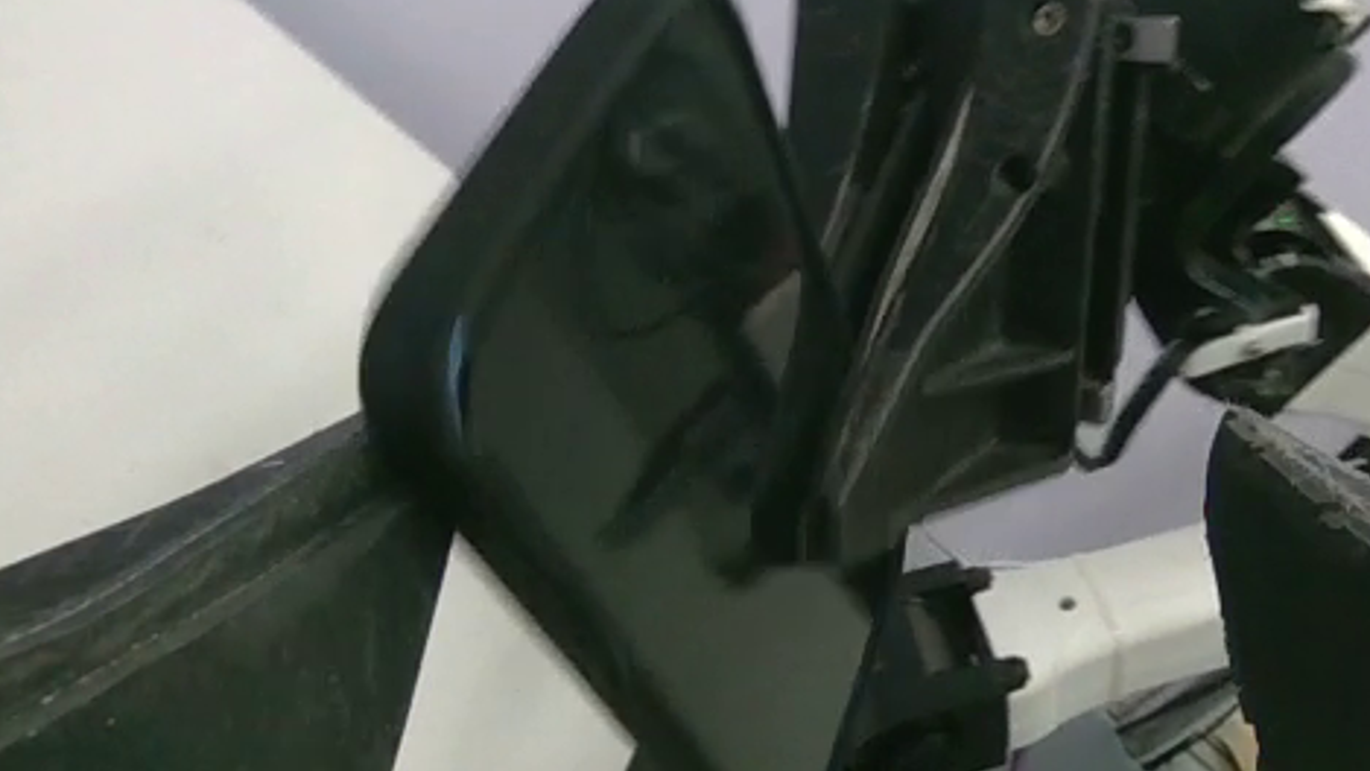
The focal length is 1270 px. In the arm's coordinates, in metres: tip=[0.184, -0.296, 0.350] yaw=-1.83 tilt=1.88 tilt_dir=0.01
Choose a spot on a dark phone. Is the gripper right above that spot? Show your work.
Dark phone: at (611, 343)
Going straight down, the gripper lands at: (649, 598)
Offset right in the image ≈ -0.023 m
Offset up in the image ≈ 0.006 m
Image right, in the arm's axes = (cos(yaw), sin(yaw)) = (cos(-1.83), sin(-1.83)) = (-0.256, -0.967)
Image up, in the arm's axes = (-sin(yaw), cos(yaw)) = (0.967, -0.256)
Move = offset right × image right + offset up × image up = -0.023 × (-0.256, -0.967) + 0.006 × (0.967, -0.256) = (0.012, 0.021) m
New position = tip + move = (0.184, -0.296) + (0.012, 0.021) = (0.196, -0.275) m
Distance to move = √(0.012² + 0.021²) = 0.024 m
Lined up (within 0.02 m)? 0.024 ≥ 0.02, so no
